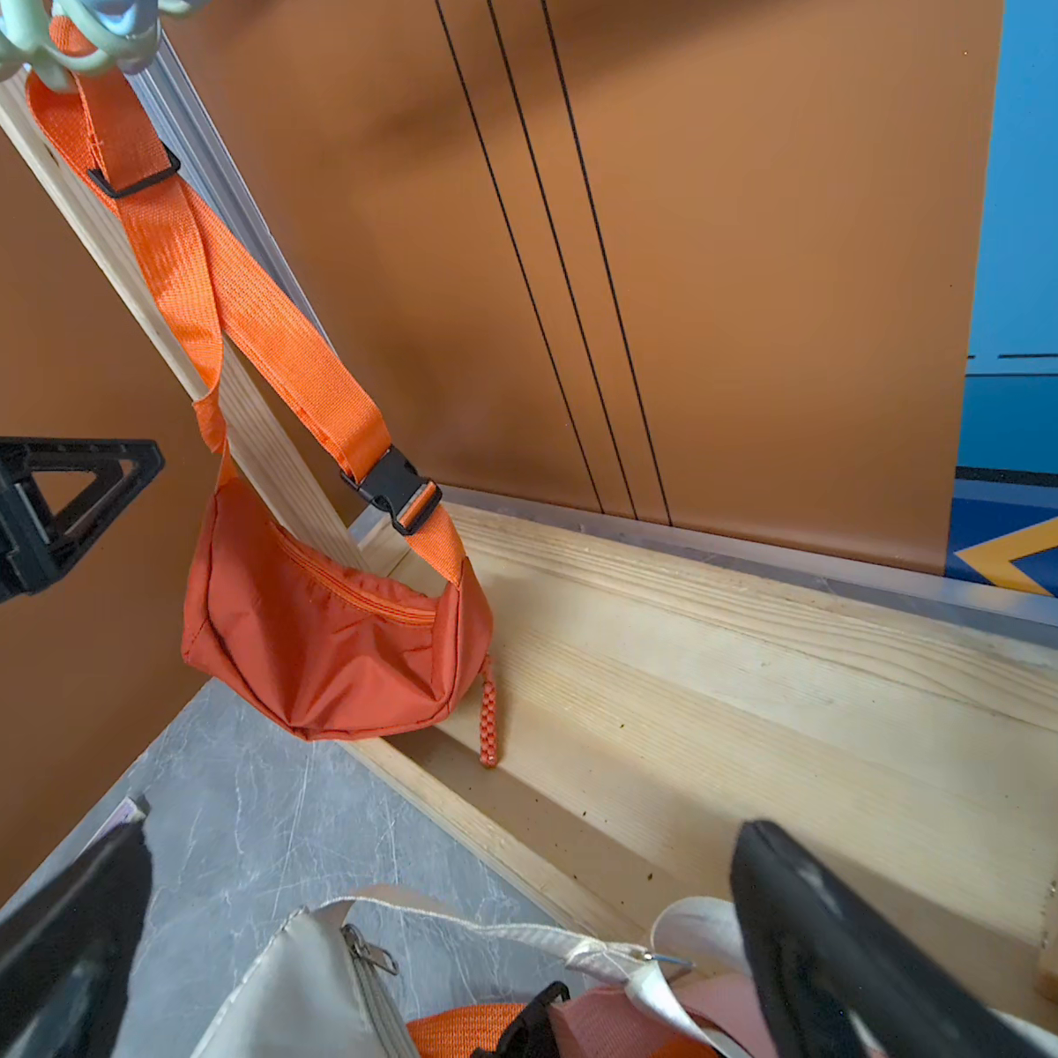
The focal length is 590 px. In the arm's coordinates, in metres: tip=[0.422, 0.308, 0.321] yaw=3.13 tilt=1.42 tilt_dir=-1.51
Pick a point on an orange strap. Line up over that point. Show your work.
Orange strap: at (216, 292)
Going straight down, the gripper lands: below the image
Error right in the image ≈ -0.130 m
Error up in the image ≈ 0.305 m
Image right, in the arm's axes = (cos(yaw), sin(yaw)) = (cos(3.13), sin(3.13)) = (-1.000, 0.012)
Image up, in the arm's axes = (-sin(yaw), cos(yaw)) = (-0.012, -1.000)
Move = error right × image right + error up × image up = -0.130 × (-1.000, 0.012) + 0.305 × (-0.012, -1.000) = (0.126, -0.307) m
Goal = tip + move = (0.422, 0.308) + (0.126, -0.307) = (0.548, 0.001) m
Distance to move = √(0.126² + (-0.307)²) = 0.332 m
Lined up to begin with (within 0.02 m)? 0.332 ≥ 0.02, so no
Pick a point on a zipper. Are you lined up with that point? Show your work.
Zipper: at (368, 957)
Going straight down, the gripper lands: below the image
Error right in the image ≈ -0.092 m
Error up in the image ≈ 0.043 m
Image right, in the arm's axes = (cos(yaw), sin(yaw)) = (cos(3.13), sin(3.13)) = (-1.000, 0.012)
Image up, in the arm's axes = (-sin(yaw), cos(yaw)) = (-0.012, -1.000)
Move = error right × image right + error up × image up = -0.092 × (-1.000, 0.012) + 0.043 × (-0.012, -1.000) = (0.091, -0.044) m
Goal = tip + move = (0.422, 0.308) + (0.091, -0.044) = (0.513, 0.264) m
Distance to move = √(0.091² + (-0.044)²) = 0.101 m
Lined up (within 0.02 m)? 0.101 ≥ 0.02, so no
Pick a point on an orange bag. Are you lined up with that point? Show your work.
Orange bag: at (357, 659)
Going straight down, the gripper lands: below the image
Error right in the image ≈ -0.163 m
Error up in the image ≈ 0.258 m
Image right, in the arm's axes = (cos(yaw), sin(yaw)) = (cos(3.13), sin(3.13)) = (-1.000, 0.012)
Image up, in the arm's axes = (-sin(yaw), cos(yaw)) = (-0.012, -1.000)
Move = error right × image right + error up × image up = -0.163 × (-1.000, 0.012) + 0.258 × (-0.012, -1.000) = (0.160, -0.260) m
Goal = tip + move = (0.422, 0.308) + (0.160, -0.260) = (0.582, 0.048) m
Distance to move = √(0.160² + (-0.260)²) = 0.305 m
Lined up (within 0.02 m)? 0.305 ≥ 0.02, so no
